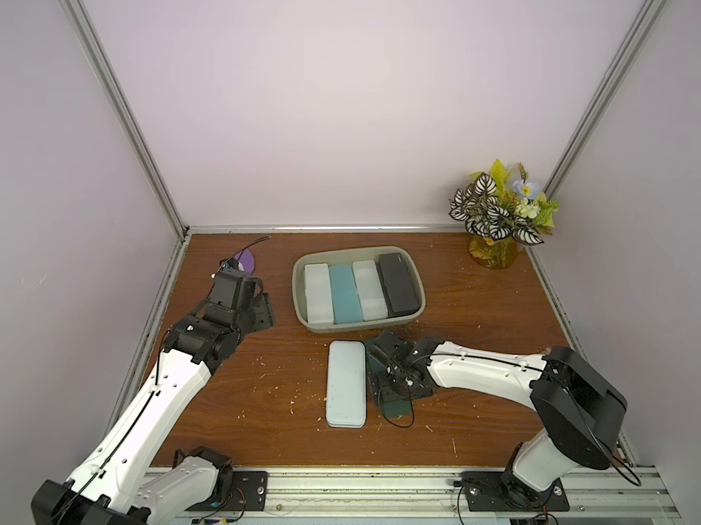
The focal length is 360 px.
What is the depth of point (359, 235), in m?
1.22
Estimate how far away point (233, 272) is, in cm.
60.7
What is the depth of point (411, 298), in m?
1.01
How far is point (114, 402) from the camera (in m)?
0.93
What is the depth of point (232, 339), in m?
0.54
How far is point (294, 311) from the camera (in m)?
0.96
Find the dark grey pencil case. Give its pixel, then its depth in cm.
(401, 295), 101.0 cm
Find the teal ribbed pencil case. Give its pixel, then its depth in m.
(346, 301), 1.035 m
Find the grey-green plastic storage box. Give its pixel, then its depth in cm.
(368, 286), 105.6 cm
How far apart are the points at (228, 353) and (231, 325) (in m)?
0.04
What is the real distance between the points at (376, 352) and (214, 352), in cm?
32.8
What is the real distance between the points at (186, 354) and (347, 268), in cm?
66.1
